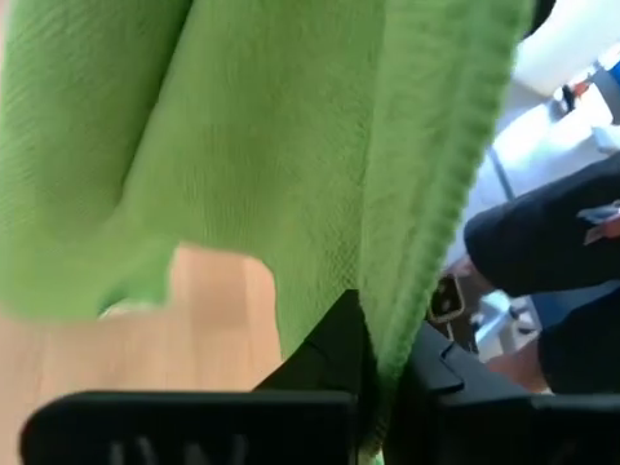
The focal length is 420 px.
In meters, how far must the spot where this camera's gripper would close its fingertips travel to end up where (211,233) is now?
0.072

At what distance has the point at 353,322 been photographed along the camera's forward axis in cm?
8.2

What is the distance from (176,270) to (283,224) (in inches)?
8.82

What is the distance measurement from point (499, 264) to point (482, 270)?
50 millimetres

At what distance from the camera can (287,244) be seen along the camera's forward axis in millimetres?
145

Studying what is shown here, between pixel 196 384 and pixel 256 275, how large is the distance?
0.104 m

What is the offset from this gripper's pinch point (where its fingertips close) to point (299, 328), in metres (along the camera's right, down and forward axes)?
(-0.019, 0.013, 0.035)

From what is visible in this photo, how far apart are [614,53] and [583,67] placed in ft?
0.760

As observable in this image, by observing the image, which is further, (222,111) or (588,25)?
(588,25)

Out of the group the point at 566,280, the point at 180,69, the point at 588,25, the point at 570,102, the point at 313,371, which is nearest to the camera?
the point at 313,371

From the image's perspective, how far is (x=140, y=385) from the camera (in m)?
0.294

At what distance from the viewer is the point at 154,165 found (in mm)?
151

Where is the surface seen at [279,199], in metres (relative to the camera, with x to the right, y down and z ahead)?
(-0.010, -0.011, 0.144)

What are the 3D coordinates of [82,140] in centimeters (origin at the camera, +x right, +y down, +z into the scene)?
(-7.7, -3.1, 14.5)

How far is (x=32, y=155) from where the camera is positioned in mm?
145

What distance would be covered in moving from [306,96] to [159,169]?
0.195 ft

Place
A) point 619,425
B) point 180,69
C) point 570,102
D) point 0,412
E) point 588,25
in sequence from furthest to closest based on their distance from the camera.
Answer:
1. point 570,102
2. point 588,25
3. point 0,412
4. point 180,69
5. point 619,425

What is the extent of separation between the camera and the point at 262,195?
0.146 m

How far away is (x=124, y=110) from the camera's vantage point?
0.144 m

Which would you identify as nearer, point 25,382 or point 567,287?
point 25,382

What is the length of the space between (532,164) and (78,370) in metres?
2.801

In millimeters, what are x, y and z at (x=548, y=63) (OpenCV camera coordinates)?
(1715, -1213, 2920)

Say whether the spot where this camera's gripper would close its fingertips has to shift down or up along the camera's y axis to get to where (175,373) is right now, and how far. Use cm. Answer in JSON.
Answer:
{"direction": "down", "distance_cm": 8.3}

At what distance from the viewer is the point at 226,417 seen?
0.113 ft

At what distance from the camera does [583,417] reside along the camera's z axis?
0.110 ft

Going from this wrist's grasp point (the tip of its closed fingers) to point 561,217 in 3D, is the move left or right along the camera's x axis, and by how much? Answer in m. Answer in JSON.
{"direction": "right", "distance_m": 0.442}

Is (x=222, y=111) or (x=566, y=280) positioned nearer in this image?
(x=222, y=111)
